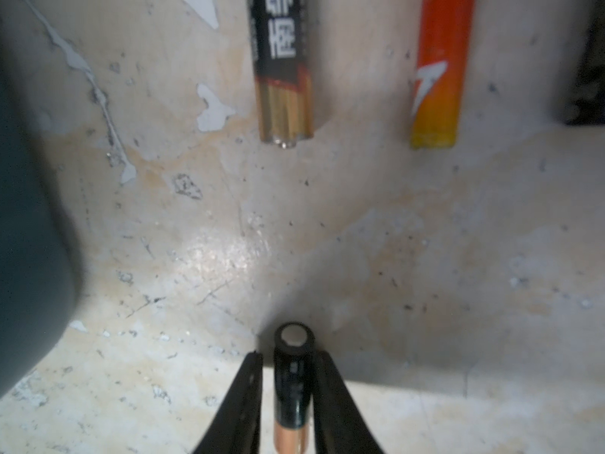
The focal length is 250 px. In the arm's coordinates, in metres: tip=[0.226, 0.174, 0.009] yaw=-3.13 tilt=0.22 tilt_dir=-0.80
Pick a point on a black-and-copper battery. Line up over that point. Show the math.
Black-and-copper battery: at (276, 19)
Spot straight below the gripper: (288, 370)
Offset right in the image: about -0.003 m
Offset up in the image: about 0.098 m
Image right, in the arm's axes = (cos(yaw), sin(yaw)) = (cos(-3.13), sin(-3.13)) = (-1.000, -0.012)
Image up, in the arm's axes = (-sin(yaw), cos(yaw)) = (0.012, -1.000)
Move = offset right * image right + offset up * image up = -0.003 * (-1.000, -0.012) + 0.098 * (0.012, -1.000) = (0.004, -0.098) m
Goal = tip + move = (0.226, 0.174) + (0.004, -0.098) = (0.230, 0.076) m
Distance to move = sqrt(0.004^2 + (-0.098)^2) = 0.098 m
Already lined up (within 0.02 m)? 0.098 >= 0.02, so no
